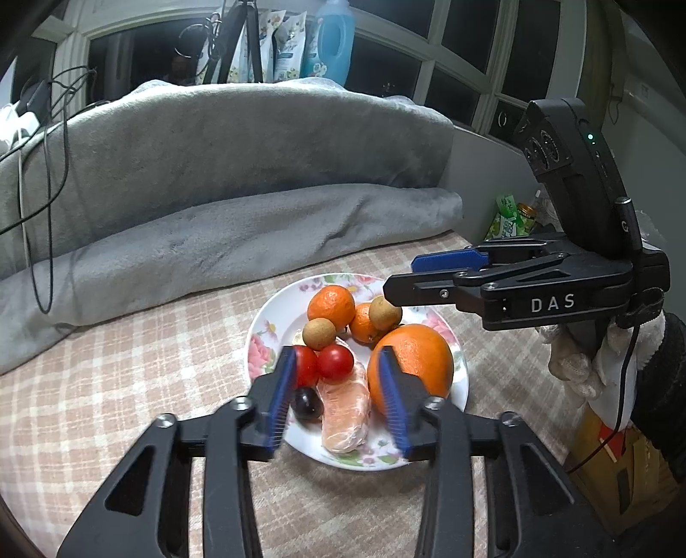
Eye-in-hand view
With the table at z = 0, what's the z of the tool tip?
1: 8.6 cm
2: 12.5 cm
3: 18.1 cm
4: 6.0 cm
1
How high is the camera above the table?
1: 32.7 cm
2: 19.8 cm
2
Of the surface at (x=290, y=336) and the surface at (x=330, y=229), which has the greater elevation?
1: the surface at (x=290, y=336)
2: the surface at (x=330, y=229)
2
